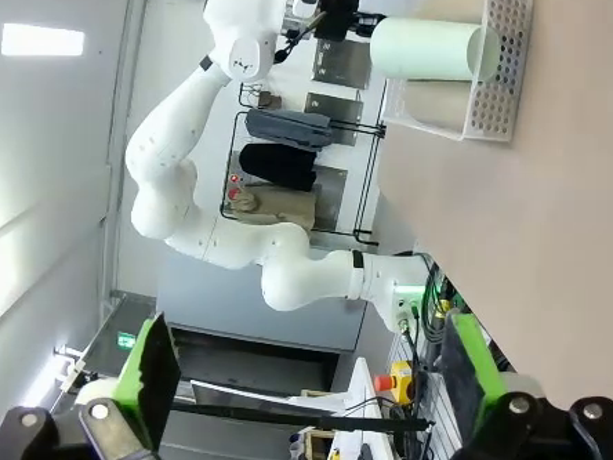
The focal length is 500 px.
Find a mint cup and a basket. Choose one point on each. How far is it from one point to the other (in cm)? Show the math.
Mint cup: pixel (428, 47), depth ≈ 56.8 cm
Basket: pixel (500, 73), depth ≈ 55.1 cm
Offset across the image ≈ 8.9 cm
Depth offset = 56.8 − 55.1 = 1.7 cm
Distance = √(offset across the image² + depth offset²) = √(8.9² + 1.7²) = 9.1 cm
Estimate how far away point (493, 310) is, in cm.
54.5
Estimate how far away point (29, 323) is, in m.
2.856
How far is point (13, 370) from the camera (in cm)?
262.6
